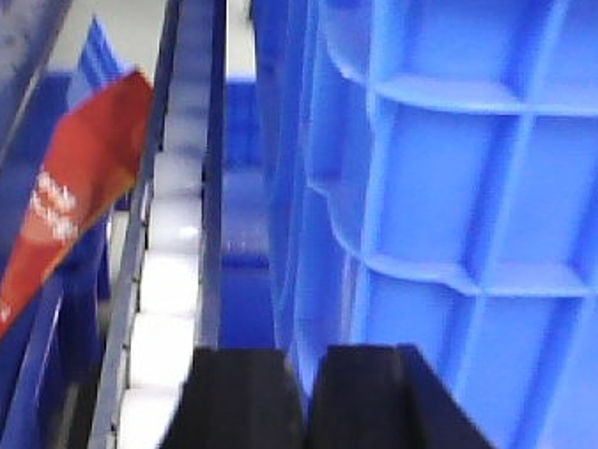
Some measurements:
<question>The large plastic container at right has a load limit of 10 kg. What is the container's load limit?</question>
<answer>10 kg</answer>
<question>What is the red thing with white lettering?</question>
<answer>A packet or wrapper</answer>
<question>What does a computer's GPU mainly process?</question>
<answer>Graphics</answer>
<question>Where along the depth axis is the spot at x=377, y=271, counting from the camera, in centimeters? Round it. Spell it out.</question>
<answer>Twenty-one centimetres.</answer>
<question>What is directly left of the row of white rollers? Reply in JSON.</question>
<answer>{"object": "red packet", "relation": "left of", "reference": "row of white rollers"}</answer>
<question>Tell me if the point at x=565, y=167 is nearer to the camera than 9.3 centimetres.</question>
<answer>No.</answer>
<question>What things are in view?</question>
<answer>A ribbed blue plastic crate, a row of white rollers in a dark rail, a red packet with white lettering, other blue plastic parts and dark gripper fingers.</answer>
